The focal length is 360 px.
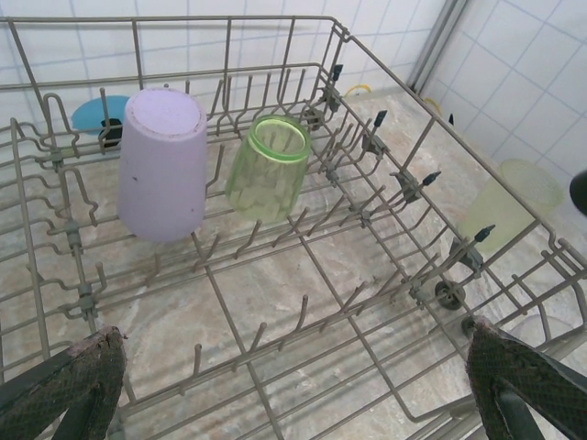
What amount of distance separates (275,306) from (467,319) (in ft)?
0.70

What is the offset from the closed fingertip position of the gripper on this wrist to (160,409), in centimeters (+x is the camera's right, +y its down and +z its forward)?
(-11.3, 12.6, 20.7)

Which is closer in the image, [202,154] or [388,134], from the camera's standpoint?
[202,154]

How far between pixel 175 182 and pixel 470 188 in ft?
1.58

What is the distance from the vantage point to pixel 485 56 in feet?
2.23

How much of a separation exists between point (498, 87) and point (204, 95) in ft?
1.80

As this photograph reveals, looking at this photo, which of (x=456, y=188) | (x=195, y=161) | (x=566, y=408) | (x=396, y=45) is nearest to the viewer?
(x=566, y=408)

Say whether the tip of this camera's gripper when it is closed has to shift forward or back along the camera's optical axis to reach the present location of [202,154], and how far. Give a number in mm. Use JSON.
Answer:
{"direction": "forward", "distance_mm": 207}

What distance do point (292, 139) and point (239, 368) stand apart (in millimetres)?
228

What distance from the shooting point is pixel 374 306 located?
0.41 m

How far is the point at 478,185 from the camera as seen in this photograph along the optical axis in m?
0.59

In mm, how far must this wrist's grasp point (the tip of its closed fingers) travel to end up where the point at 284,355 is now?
275

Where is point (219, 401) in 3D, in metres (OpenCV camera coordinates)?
(-0.064, 0.158, 0.315)

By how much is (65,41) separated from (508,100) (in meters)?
0.71

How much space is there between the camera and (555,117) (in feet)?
2.02

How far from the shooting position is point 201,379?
32.2 centimetres

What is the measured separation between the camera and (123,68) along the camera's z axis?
0.44m

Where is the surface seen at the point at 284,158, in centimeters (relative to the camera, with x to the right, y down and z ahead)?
(-0.7, -6.0, 34.0)

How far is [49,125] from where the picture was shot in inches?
16.73

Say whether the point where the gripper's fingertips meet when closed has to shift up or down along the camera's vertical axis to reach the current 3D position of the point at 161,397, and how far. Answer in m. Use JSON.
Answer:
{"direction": "down", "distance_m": 0.117}

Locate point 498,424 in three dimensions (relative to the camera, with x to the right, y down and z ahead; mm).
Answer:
(48, 47, 83)

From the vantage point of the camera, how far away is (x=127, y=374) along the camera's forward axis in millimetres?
313

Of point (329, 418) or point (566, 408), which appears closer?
point (566, 408)

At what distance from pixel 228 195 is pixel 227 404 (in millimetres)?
204

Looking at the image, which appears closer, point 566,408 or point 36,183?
point 566,408

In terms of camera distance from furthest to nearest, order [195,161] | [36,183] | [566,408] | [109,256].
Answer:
[36,183] → [109,256] → [195,161] → [566,408]

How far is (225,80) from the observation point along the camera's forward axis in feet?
1.63
